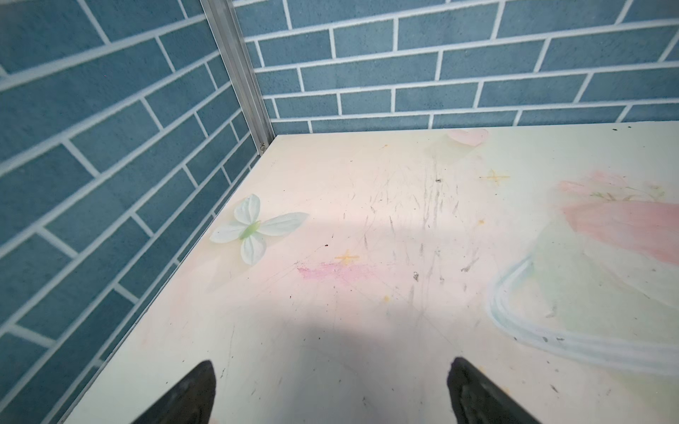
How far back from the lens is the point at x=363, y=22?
331 mm
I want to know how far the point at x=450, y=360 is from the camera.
165 mm
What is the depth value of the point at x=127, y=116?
254 mm
